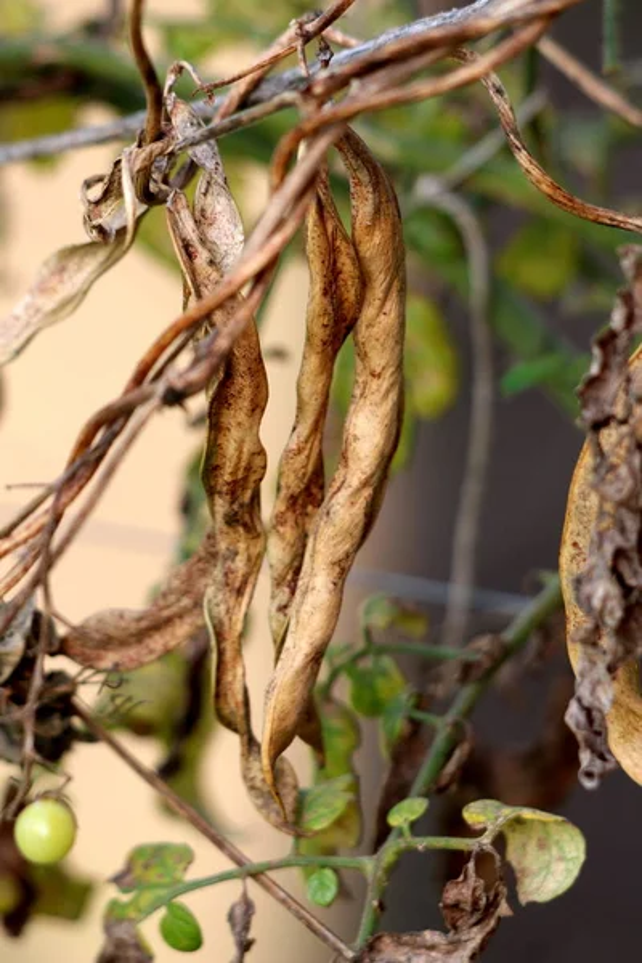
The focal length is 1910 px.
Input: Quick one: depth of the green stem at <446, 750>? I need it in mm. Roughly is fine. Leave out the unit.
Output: 448
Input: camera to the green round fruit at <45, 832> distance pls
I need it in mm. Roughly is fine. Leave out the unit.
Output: 413
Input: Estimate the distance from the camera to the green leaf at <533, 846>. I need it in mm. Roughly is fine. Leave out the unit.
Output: 400
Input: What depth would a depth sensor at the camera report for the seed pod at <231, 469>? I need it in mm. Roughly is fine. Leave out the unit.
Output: 378
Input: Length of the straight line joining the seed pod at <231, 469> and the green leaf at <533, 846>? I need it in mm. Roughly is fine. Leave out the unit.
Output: 103
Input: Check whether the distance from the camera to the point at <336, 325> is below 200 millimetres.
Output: No
